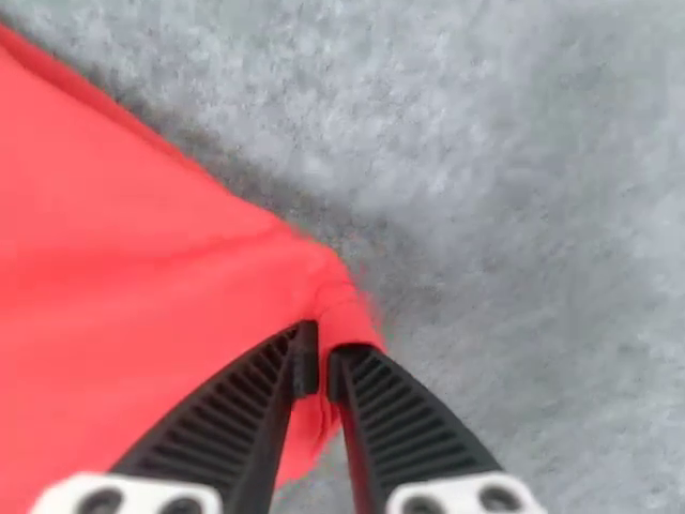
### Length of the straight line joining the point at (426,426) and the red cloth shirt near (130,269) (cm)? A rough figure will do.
10 centimeters

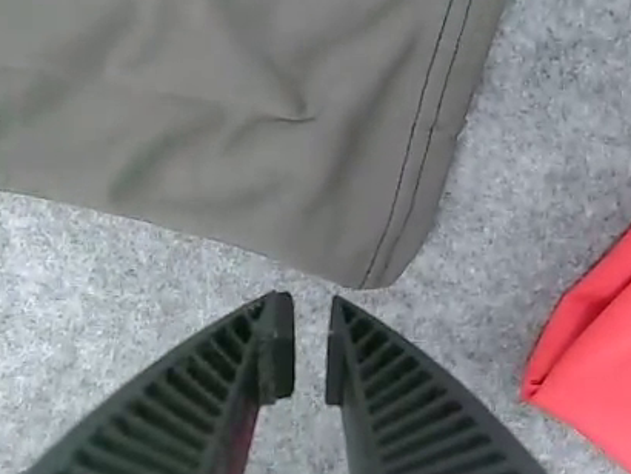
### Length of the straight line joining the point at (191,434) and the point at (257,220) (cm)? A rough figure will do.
17 centimeters

